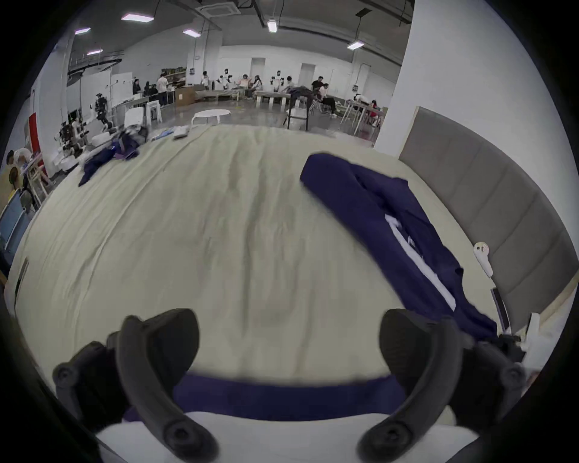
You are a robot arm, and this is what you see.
depth from camera for the spot at x=230, y=117
[cm] Just the number.
292.2

The spot at x=186, y=243 is how far from the camera (cm)? Just the number.
24.0

Find the depth of the spot at x=341, y=209. [cm] Just the number.
32.4

From the camera's point of view, is the spot at x=204, y=106 or the spot at x=268, y=173 farther away?
spot at x=204, y=106

